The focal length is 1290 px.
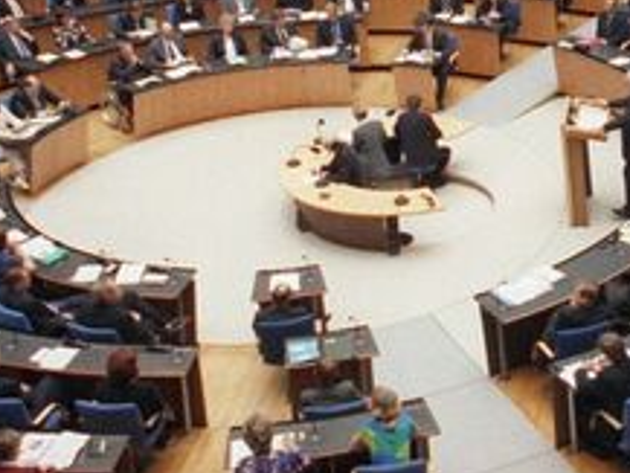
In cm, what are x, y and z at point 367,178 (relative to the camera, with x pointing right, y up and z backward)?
(58, 63, -1410)

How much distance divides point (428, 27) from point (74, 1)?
5.24 m

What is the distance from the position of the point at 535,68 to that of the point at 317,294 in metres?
8.07

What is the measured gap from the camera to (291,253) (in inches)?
522

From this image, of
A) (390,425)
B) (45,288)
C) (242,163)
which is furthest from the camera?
(242,163)

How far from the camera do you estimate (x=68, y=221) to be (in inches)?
572

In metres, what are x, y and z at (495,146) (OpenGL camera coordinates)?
(2.18, 1.09, -15.61)

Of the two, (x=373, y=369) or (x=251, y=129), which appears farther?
(x=251, y=129)

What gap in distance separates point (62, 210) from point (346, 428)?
7274 mm

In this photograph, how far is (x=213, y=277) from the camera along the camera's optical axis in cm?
1285

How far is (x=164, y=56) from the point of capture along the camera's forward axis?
57.2ft

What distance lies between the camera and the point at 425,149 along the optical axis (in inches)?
558

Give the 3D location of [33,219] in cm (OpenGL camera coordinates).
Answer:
(-288, 20, -1470)

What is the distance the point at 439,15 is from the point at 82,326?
31.4ft

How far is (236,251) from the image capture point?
1345cm

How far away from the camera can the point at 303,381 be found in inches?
386

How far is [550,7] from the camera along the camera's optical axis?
18.7 meters

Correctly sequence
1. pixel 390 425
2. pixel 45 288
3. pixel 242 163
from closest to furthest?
1. pixel 390 425
2. pixel 45 288
3. pixel 242 163

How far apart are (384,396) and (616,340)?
5.44ft

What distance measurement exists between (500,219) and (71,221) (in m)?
4.53

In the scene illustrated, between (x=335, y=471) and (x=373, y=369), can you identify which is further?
(x=373, y=369)

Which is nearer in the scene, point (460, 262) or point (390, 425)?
point (390, 425)

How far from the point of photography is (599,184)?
46.5 feet
